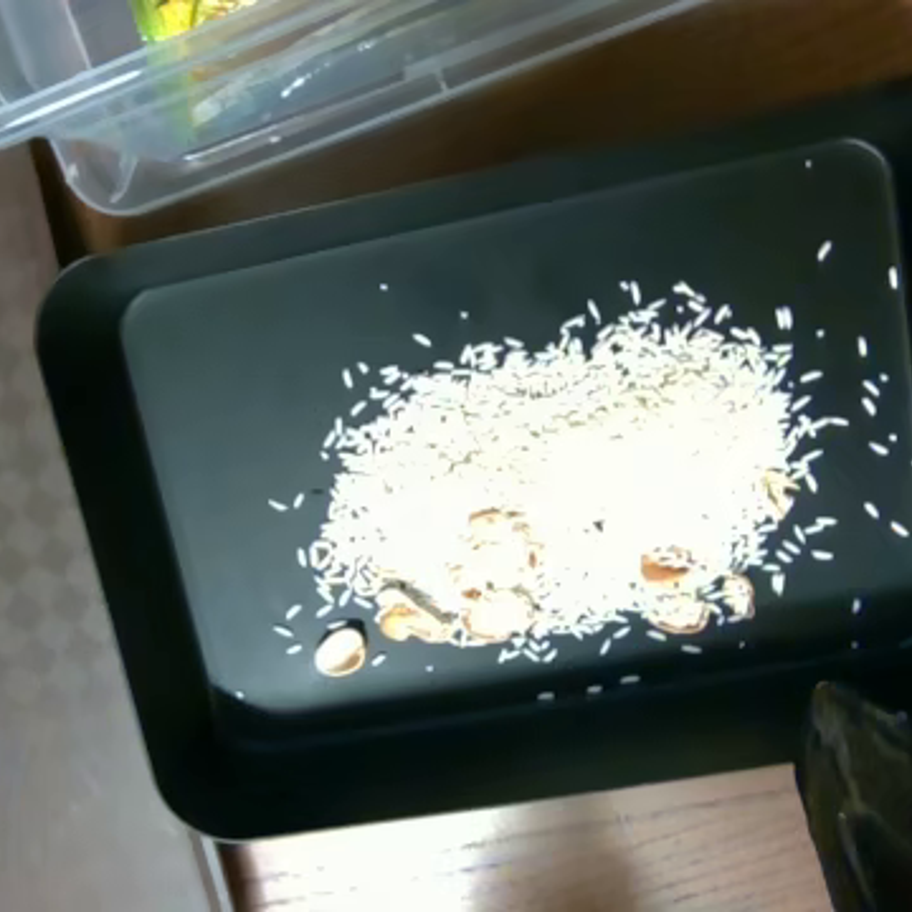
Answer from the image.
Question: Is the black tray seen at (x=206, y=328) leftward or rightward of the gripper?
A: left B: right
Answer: A

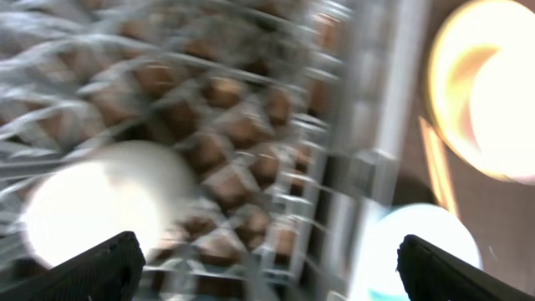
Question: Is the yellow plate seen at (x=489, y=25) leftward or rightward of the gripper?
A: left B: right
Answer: B

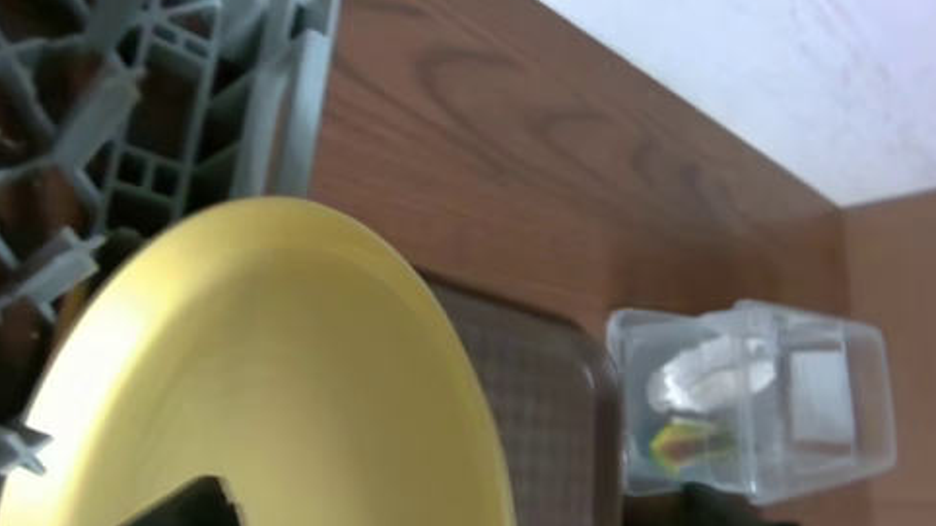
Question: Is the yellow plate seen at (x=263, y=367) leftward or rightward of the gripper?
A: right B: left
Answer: B

